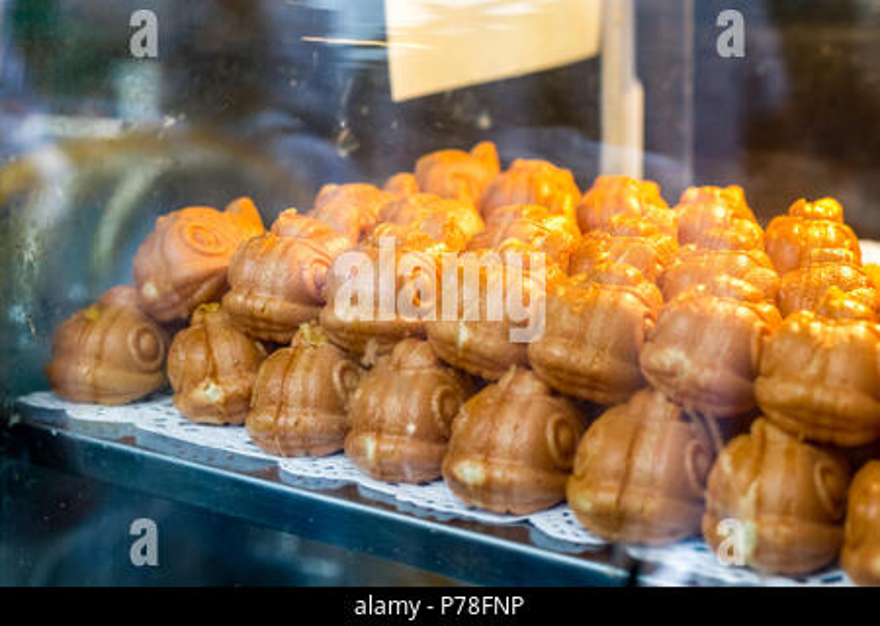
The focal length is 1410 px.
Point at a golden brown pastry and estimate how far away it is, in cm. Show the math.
Location: (777, 501)
Endpoints: (728, 445), (828, 562)
Size in the image = √((828 - 728)² + (562 - 445)²) = 154 px
Actual size ≈ 7.0 cm
Distance from the camera = focal length · actual size / size in the image = 1410 · 7.0 / 154 = 64.1 cm
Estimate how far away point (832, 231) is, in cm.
79.4
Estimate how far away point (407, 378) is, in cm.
74.7
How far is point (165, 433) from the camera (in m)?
0.83
